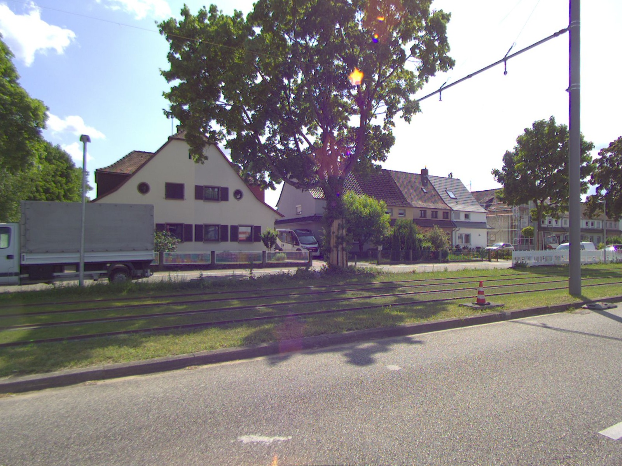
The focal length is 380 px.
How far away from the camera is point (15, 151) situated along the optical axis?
12.0m

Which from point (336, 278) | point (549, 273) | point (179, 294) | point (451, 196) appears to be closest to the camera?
point (179, 294)

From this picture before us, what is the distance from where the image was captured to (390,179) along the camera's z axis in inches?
1812

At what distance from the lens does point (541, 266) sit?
21826mm

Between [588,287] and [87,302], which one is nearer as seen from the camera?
[87,302]

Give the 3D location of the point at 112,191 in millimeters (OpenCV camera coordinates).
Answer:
(-12990, -2632, 25706)

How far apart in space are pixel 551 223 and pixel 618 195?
27076 millimetres

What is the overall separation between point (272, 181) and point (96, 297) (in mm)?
14042

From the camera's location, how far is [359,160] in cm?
1897

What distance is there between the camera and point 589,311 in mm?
8328

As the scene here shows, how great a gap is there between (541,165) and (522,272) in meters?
11.5

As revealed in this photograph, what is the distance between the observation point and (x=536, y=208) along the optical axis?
86.2 feet

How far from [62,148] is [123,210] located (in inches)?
1365

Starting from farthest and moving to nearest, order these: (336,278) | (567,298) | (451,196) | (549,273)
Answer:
(451,196)
(549,273)
(336,278)
(567,298)

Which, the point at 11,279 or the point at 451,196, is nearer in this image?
the point at 11,279

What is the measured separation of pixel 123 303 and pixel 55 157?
37.7 meters

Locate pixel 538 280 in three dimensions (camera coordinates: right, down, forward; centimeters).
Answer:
(884, 179, 1451)

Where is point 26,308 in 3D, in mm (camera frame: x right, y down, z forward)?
(-6425, 1635, 8921)

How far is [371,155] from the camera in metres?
19.1

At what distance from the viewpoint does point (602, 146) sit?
3587 cm

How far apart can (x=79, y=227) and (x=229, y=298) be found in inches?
211

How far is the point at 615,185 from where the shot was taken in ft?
114

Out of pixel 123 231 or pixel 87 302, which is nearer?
pixel 87 302
